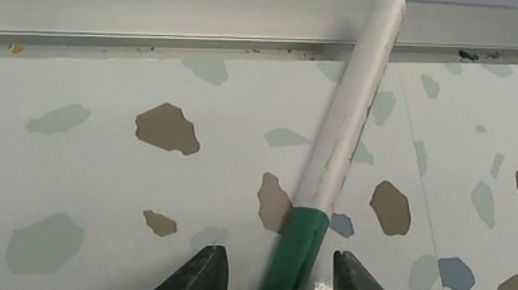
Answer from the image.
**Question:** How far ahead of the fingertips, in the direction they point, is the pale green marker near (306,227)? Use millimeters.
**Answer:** That'd be 14 millimeters.

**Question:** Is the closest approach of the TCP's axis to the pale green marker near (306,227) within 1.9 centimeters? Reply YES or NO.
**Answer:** YES.

